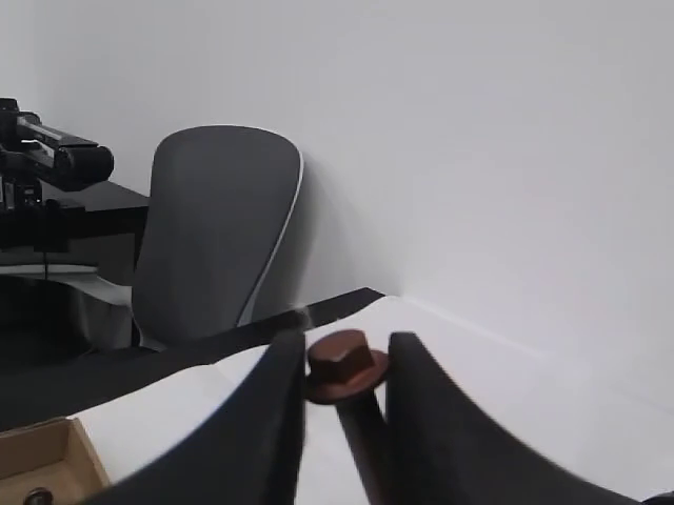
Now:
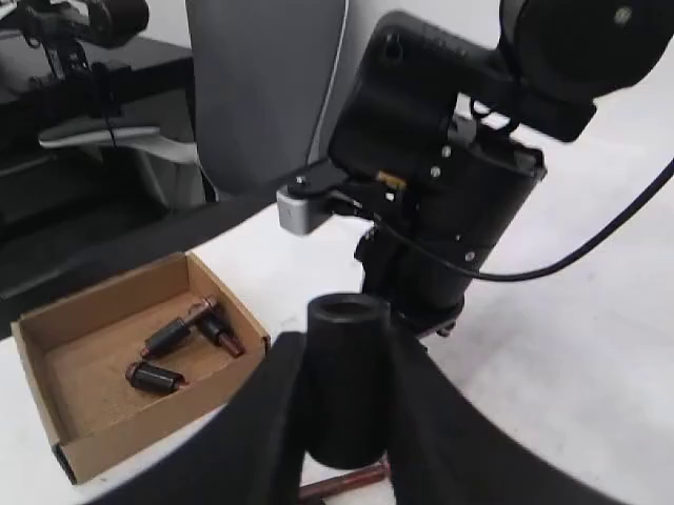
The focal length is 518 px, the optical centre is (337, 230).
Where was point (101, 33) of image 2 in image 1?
[62, 176]
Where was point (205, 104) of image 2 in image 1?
[150, 252]
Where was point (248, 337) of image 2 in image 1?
out of view
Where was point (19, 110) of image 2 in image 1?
out of view
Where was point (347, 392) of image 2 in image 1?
moved
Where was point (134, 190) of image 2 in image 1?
[59, 324]
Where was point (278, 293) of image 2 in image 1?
hidden
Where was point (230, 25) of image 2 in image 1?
[189, 186]
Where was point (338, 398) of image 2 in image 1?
moved
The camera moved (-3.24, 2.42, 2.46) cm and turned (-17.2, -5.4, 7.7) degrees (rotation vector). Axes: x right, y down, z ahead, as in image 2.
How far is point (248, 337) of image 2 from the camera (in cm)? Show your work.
Match in image 1: out of view, so can't triangulate
Estimated depth ≈ 41.3 cm
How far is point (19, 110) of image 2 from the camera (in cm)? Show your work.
Match in image 1: out of view, so can't triangulate
Estimated depth ≈ 110.0 cm
